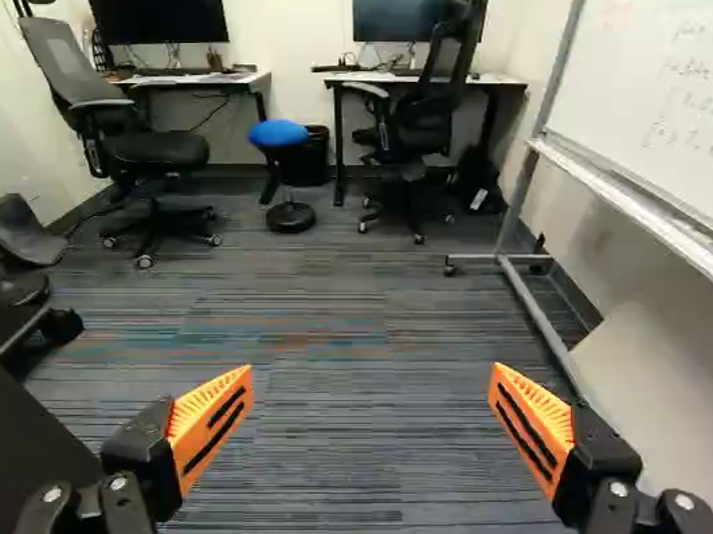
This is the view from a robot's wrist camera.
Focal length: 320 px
Q: How far is the blue-topped stool at (279,133) to the grey office chair at (73,66)? Answer in metres.
A: 0.96 meters.
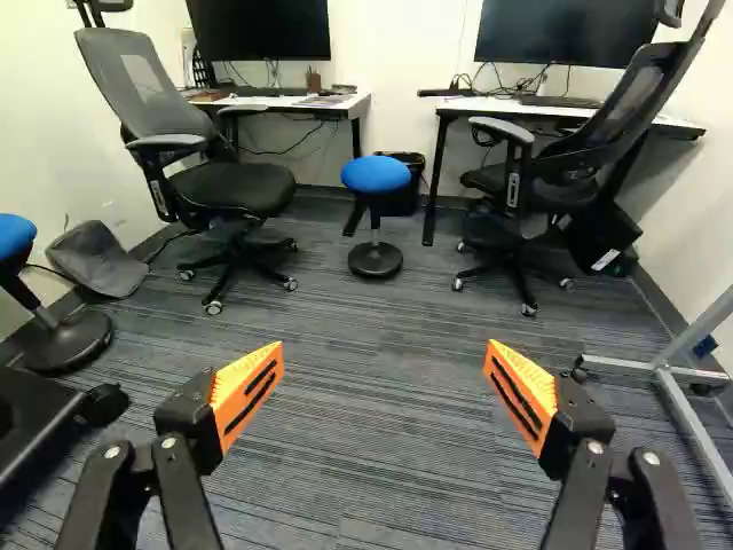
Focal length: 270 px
Q: How far is the point at (408,201) to the blue stool at (375,174)? Answer in metres.
A: 0.87 meters.
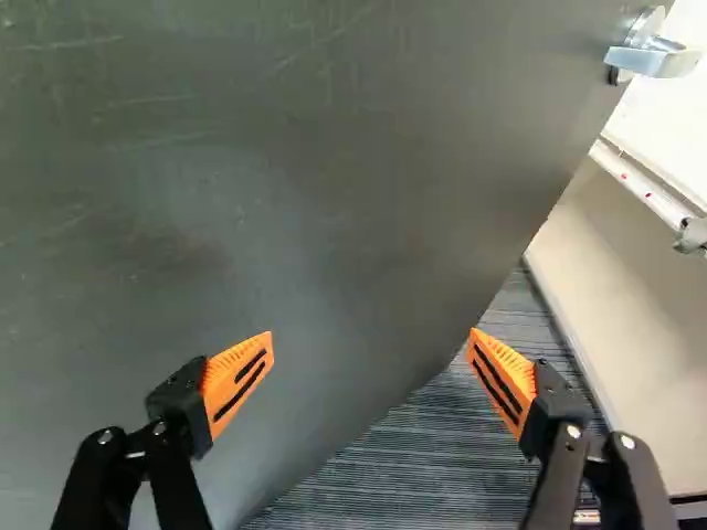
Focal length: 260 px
Q: How far is the point at (550,303) to the point at (577,308)? Answer in metres.
A: 0.10 meters.
